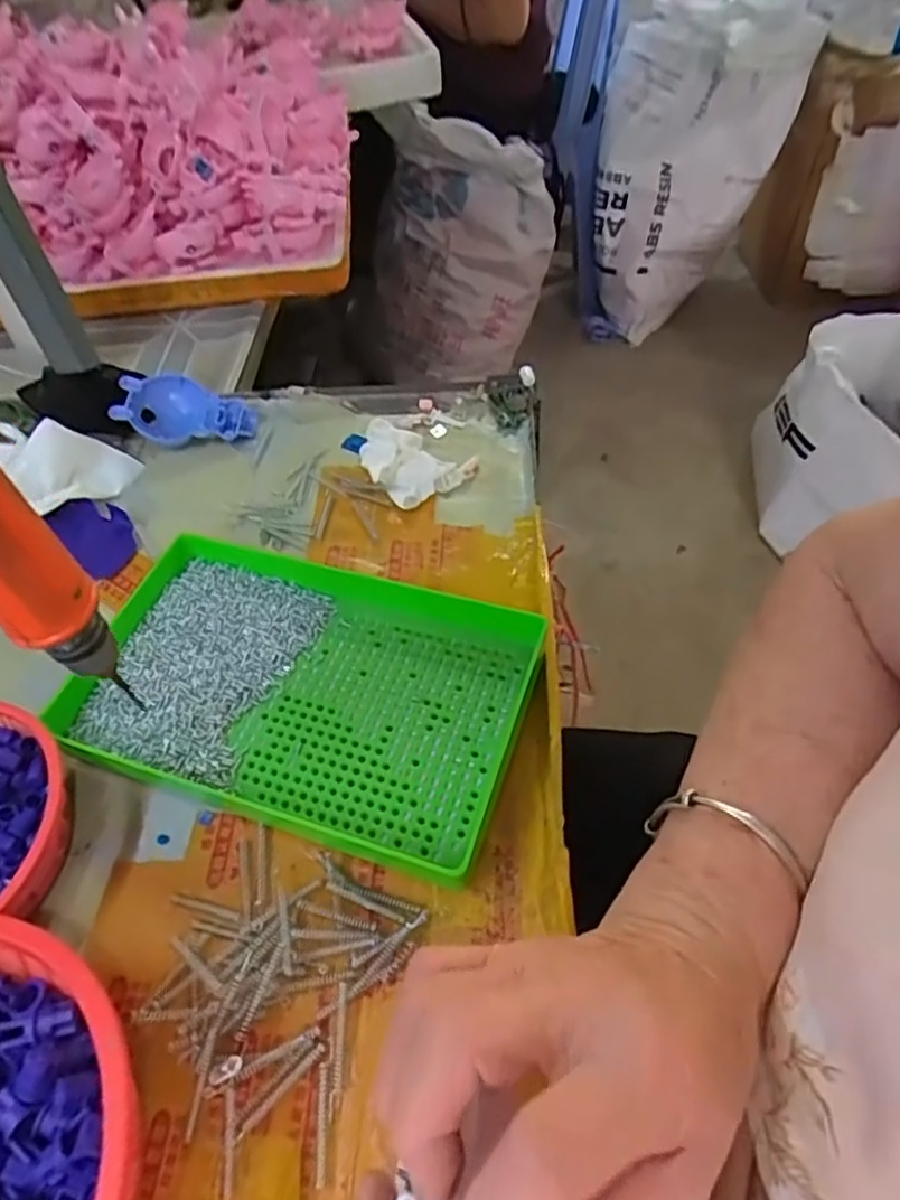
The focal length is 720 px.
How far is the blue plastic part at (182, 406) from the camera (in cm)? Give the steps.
Edge pixels: (119, 383), (256, 433)
Actual size ≈ 11.4 cm
Size in pixels = √((256 - 119)² + (433 - 383)²) = 146 px
Distance = focal length · actual size / size in pixels = 720 · 11.4 / 146 = 56.2 cm
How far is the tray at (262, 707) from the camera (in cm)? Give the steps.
Edge pixels: (67, 678), (490, 814)
Actual size ≈ 25.1 cm
Size in pixels = √((490 - 67)² + (814 - 678)²) = 444 px
Distance = focal length · actual size / size in pixels = 720 · 25.1 / 444 = 40.7 cm
